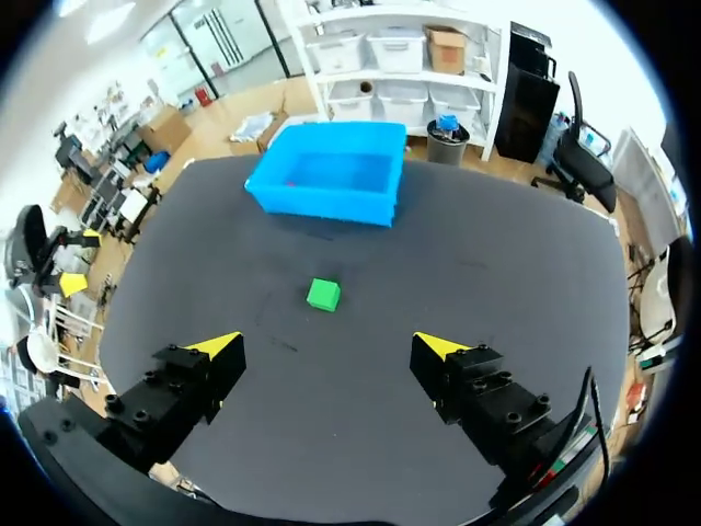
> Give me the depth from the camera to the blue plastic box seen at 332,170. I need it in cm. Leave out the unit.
39.5
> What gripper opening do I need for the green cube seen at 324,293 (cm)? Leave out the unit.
3.6
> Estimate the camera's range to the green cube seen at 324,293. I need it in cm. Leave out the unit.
26.7
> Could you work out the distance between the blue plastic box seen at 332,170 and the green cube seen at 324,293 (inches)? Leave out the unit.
9.2
